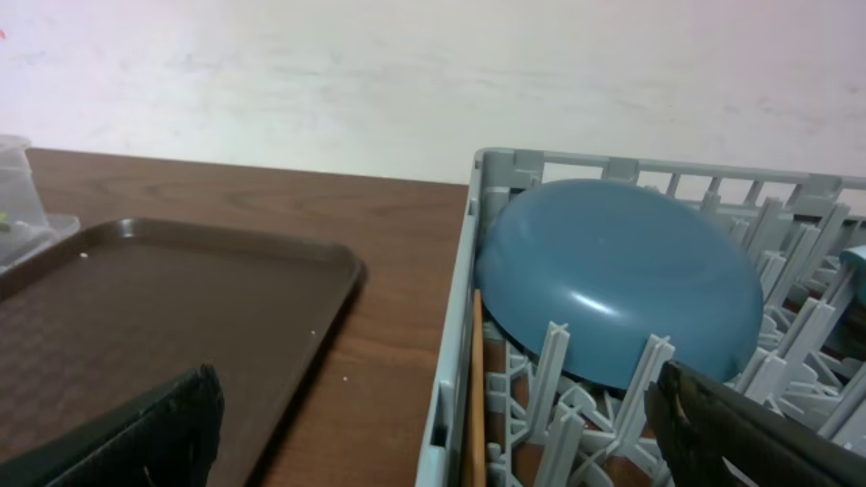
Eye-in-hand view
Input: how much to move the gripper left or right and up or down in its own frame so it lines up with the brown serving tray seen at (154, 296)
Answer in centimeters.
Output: Left: 24.1 centimeters and down: 13.1 centimeters
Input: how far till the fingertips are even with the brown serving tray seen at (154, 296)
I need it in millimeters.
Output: ~252 millimeters
